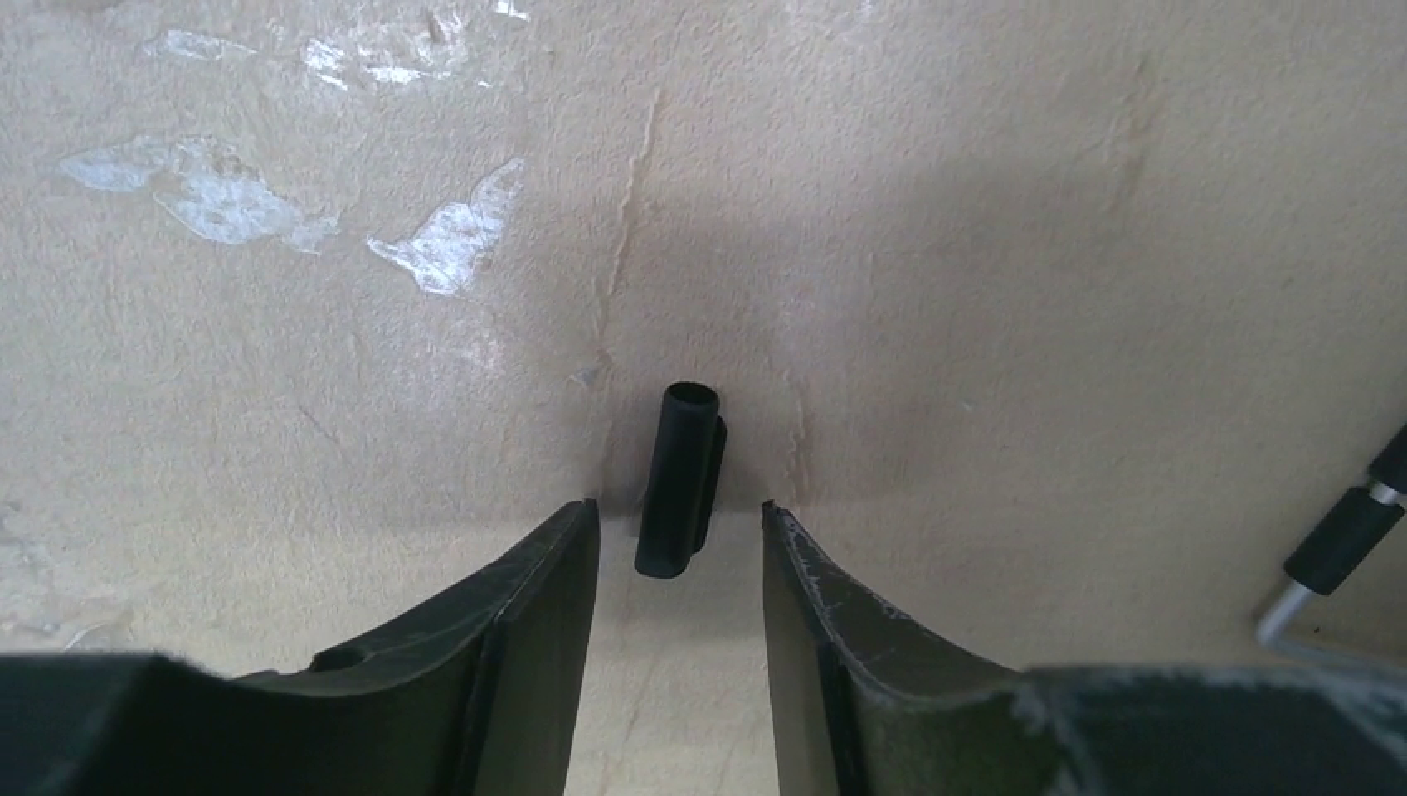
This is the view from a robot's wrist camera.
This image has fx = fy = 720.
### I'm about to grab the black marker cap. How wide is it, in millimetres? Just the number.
15

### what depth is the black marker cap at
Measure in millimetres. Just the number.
144

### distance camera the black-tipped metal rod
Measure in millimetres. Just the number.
167

